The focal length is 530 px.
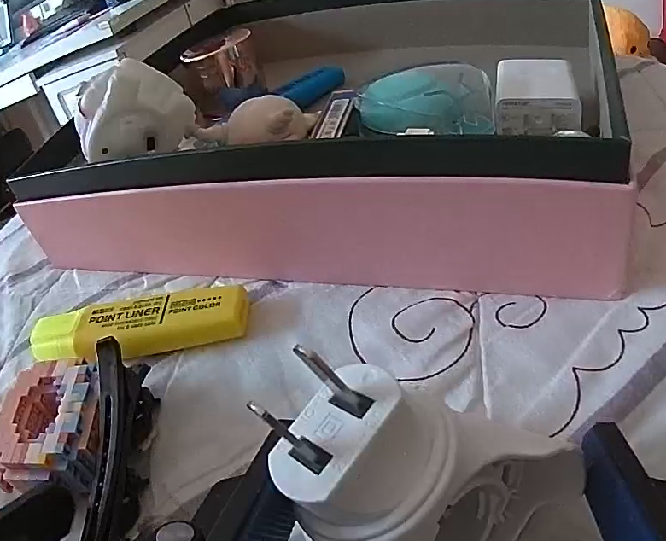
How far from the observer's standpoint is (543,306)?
0.16 metres

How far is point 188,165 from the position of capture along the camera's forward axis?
18.3 cm

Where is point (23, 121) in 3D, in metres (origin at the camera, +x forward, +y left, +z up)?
(1.968, 1.395, 0.652)

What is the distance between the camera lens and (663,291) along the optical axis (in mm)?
149

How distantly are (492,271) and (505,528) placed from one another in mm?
89

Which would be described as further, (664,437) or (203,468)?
(203,468)

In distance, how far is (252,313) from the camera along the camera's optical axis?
19.8cm

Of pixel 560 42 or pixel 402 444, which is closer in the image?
pixel 402 444

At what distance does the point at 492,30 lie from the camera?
1.058 ft

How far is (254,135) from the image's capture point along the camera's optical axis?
23.1 centimetres

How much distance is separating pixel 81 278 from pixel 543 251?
8.71 inches

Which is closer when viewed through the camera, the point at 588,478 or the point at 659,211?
the point at 588,478

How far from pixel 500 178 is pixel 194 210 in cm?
11.4

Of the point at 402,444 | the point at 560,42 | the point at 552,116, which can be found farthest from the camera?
the point at 560,42

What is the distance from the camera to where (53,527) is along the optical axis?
5.03 inches

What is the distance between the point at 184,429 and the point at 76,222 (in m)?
0.12

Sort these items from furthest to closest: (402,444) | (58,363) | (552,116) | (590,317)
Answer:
1. (552,116)
2. (58,363)
3. (590,317)
4. (402,444)

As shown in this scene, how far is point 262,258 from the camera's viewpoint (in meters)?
0.20

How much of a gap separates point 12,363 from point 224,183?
14.4 cm

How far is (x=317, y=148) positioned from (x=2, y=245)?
270 millimetres

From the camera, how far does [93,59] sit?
1.00 meters

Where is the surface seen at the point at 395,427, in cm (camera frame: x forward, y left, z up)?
(8.5, -1.0, -2.6)

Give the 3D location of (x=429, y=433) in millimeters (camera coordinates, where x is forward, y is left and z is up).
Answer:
(87, -16, -28)
